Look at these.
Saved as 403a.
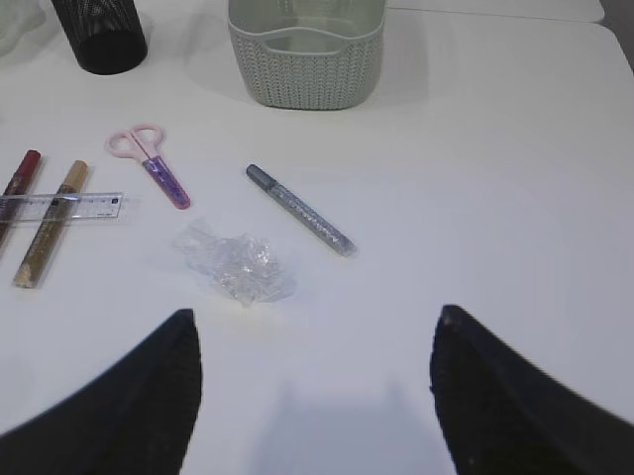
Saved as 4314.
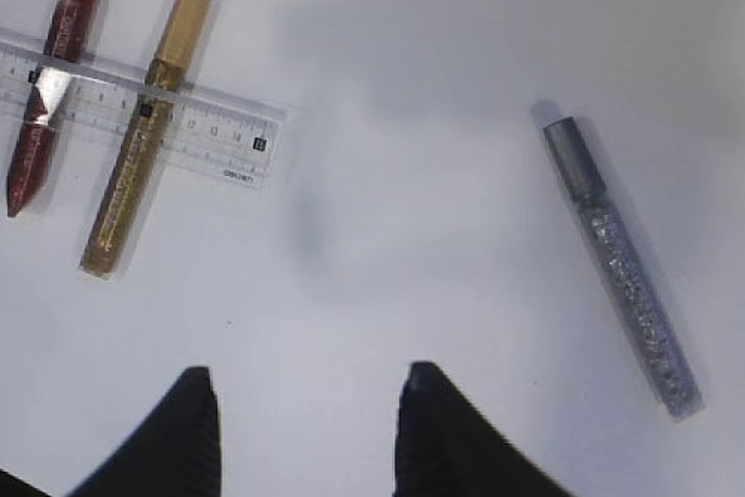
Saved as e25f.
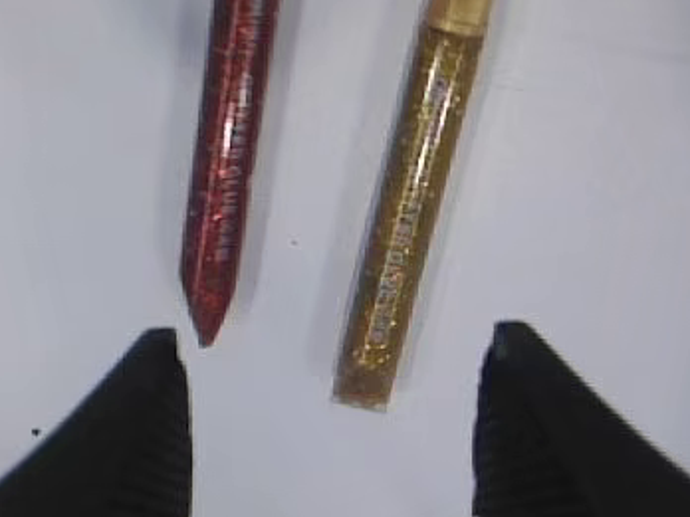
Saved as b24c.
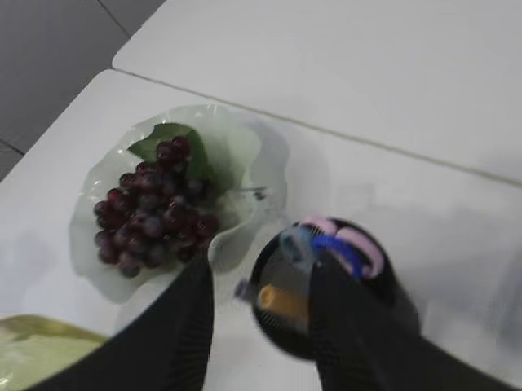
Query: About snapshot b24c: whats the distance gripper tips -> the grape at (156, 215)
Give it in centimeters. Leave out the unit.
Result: 25.6
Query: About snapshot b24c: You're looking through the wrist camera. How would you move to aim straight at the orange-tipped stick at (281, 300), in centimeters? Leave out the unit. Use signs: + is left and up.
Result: [-1.3, -6.9]
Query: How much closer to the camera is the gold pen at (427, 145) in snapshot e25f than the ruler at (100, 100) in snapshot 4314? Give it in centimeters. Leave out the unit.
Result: 10.4
